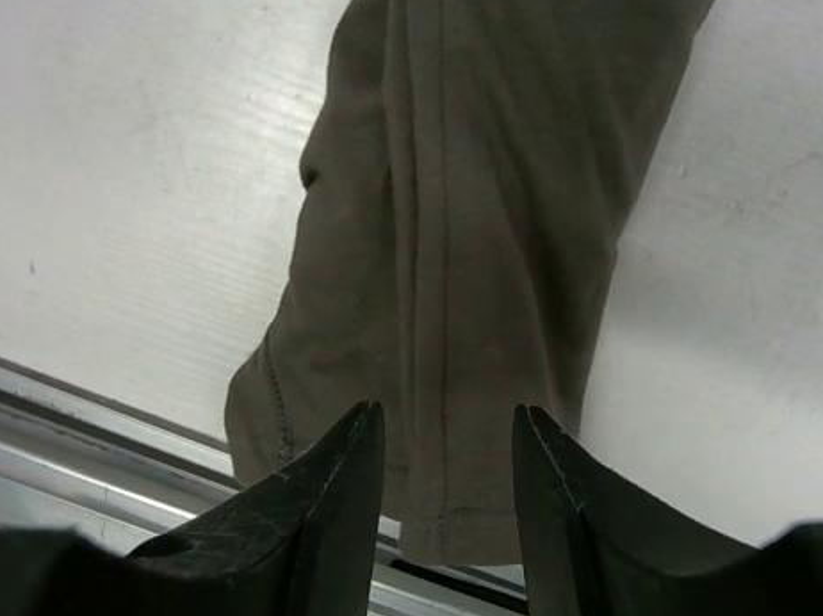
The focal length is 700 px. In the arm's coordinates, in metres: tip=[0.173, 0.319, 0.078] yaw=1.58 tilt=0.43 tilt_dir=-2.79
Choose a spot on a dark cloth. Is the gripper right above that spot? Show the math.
Dark cloth: at (510, 54)
Where the gripper would land: (455, 340)
Gap right in the image ≈ 0.010 m
Gap up in the image ≈ 0.066 m
Image right, in the arm's axes = (cos(yaw), sin(yaw)) = (cos(1.58), sin(1.58)) = (-0.009, 1.000)
Image up, in the arm's axes = (-sin(yaw), cos(yaw)) = (-1.000, -0.009)
Move = gap right * image right + gap up * image up = 0.010 * (-0.009, 1.000) + 0.066 * (-1.000, -0.009) = (-0.066, 0.009) m
New position = tip + move = (0.173, 0.319) + (-0.066, 0.009) = (0.107, 0.328) m
Distance to move = sqrt((-0.066)^2 + 0.009^2) = 0.067 m
Lined up (within 0.02 m)? 0.067 >= 0.02, so no
